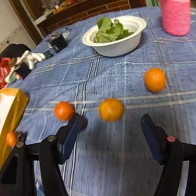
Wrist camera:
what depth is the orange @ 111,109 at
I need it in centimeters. 14.6 cm.
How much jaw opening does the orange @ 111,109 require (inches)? 1.4 in.
